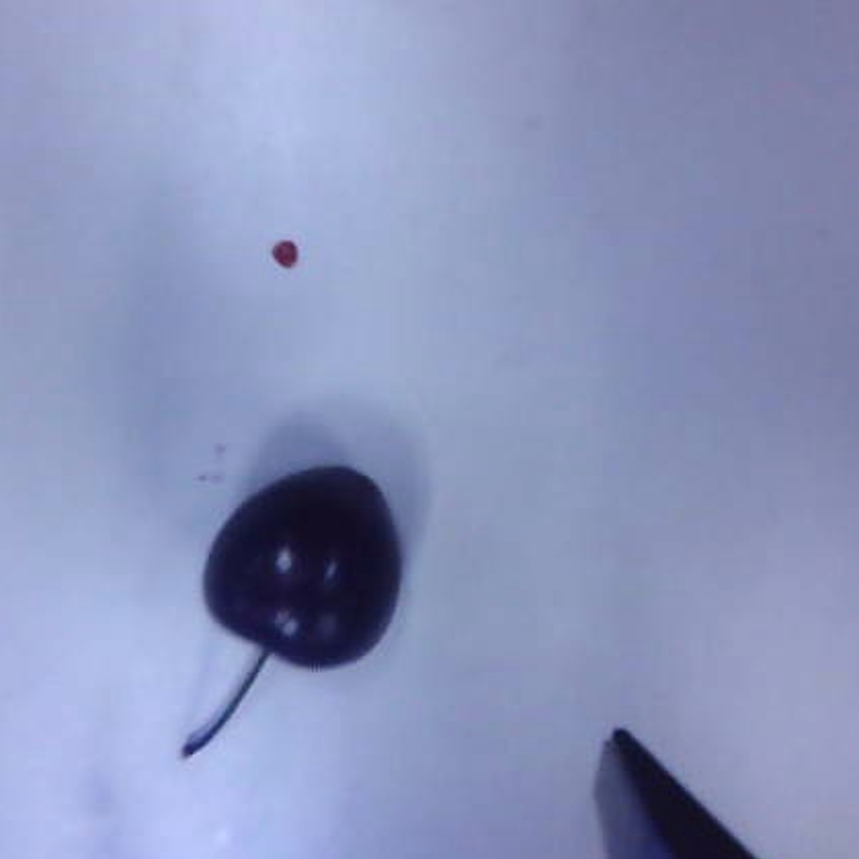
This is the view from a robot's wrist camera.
What forward advance puts the fingertips level with the small glossy dark-red cherry at [306, 566]?
40 millimetres.
